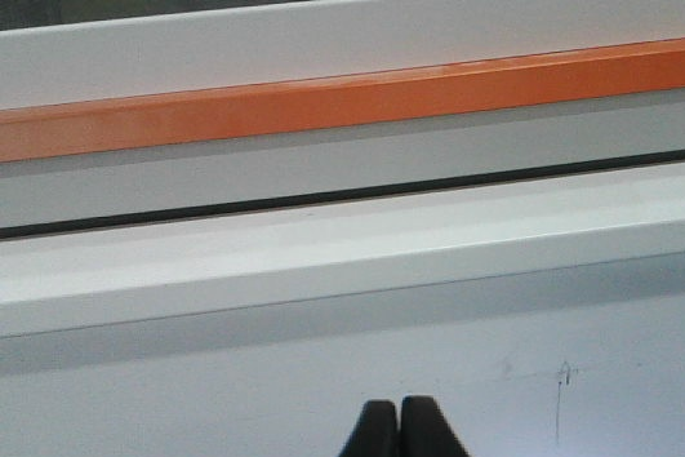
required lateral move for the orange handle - Right.
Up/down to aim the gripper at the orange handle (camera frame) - Up.
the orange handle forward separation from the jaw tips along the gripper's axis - 22.8 centimetres.
